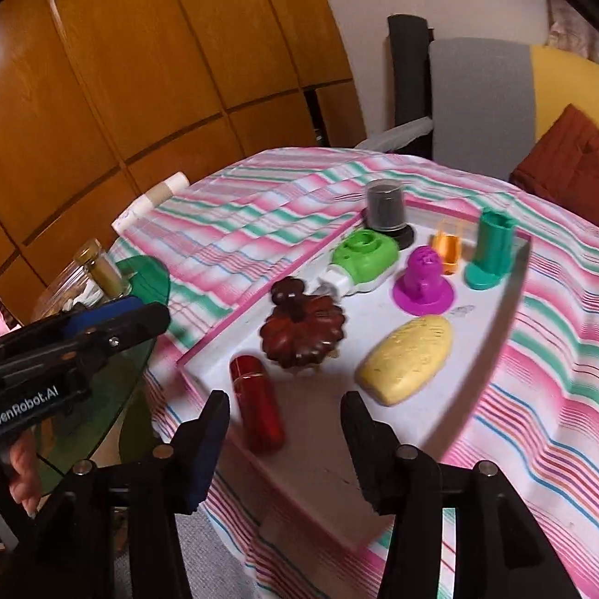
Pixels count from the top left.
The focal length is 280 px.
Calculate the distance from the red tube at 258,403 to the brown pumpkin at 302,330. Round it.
6 centimetres
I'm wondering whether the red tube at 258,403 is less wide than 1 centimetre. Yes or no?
no
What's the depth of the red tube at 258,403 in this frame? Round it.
18 centimetres
